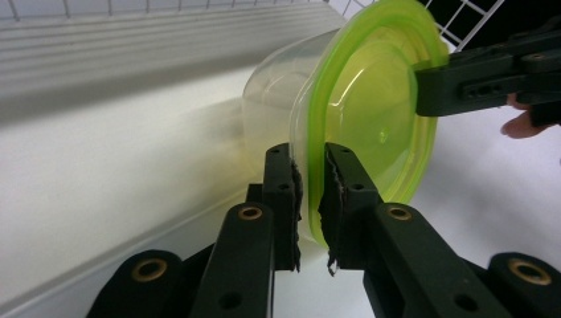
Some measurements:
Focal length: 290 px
Prompt: Locate a lime-green lid and estimate the distance from the camera (centimeters).
Response: column 369, row 100, 13 centimetres

Prompt: dist pixel column 7, row 206 to pixel column 372, row 203? Give it in centimeters.
Response: 14 centimetres

